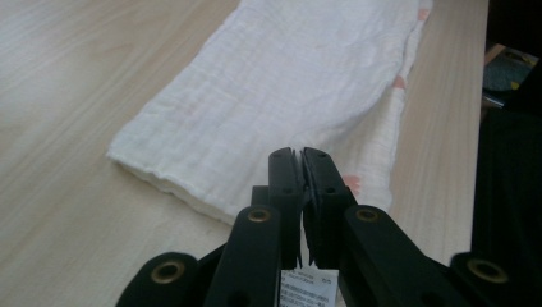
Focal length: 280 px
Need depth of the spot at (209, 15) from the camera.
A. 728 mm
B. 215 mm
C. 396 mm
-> B. 215 mm
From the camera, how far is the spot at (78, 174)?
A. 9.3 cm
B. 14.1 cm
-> B. 14.1 cm
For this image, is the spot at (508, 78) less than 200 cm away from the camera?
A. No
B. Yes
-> B. Yes
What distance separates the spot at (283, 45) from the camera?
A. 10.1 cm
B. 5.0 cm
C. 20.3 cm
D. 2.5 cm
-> C. 20.3 cm
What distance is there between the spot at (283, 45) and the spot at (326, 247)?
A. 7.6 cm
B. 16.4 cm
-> B. 16.4 cm
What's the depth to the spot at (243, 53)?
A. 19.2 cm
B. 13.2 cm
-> A. 19.2 cm
